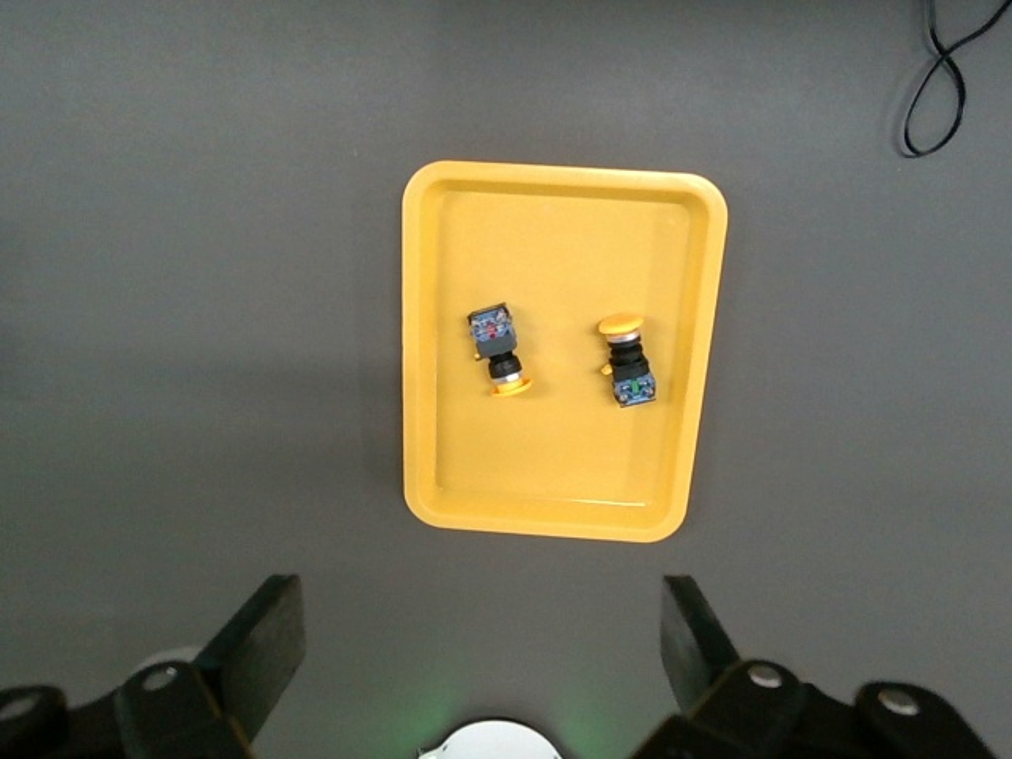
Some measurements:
Query: What does the yellow tray measure across? Report lengths in cm. Digits only.
Result: 26.4
Query: distance from camera to the yellow tray? Report lengths in cm. Digits only.
Result: 55.7
